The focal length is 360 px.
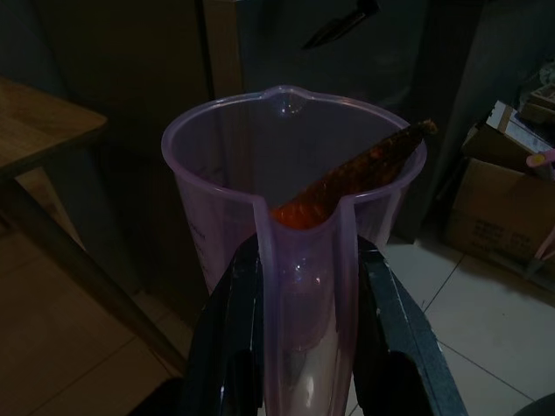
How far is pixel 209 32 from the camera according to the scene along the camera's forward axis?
376 mm

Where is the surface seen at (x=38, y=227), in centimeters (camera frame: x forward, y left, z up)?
(46.8, 31.5, -2.5)

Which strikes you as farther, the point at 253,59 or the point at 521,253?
the point at 521,253

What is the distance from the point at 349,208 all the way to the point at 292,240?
0.055 ft

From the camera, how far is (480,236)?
3.374 ft

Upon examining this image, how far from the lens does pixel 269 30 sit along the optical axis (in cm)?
38.0

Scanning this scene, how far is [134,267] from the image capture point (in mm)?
901

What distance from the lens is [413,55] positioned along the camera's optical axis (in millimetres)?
840

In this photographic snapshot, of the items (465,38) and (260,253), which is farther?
(465,38)

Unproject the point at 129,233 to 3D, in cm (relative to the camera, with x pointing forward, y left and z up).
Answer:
(83.8, 34.8, -5.9)

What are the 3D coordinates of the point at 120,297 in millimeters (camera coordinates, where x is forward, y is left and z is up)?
(570, 252, -143)

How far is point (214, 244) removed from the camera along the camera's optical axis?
12.3 cm

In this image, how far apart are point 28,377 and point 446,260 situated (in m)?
1.169

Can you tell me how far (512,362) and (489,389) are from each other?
0.332 feet

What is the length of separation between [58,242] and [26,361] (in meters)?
0.595

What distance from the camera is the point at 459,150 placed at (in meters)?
1.022

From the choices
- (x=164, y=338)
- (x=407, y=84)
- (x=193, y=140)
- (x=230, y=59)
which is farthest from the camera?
(x=407, y=84)

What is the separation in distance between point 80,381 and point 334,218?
0.980m

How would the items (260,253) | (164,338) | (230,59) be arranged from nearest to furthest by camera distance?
(260,253) → (230,59) → (164,338)

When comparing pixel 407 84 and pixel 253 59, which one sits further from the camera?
pixel 407 84

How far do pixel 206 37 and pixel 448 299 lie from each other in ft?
3.086

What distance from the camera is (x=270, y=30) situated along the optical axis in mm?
381

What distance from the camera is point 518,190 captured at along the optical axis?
0.913 m
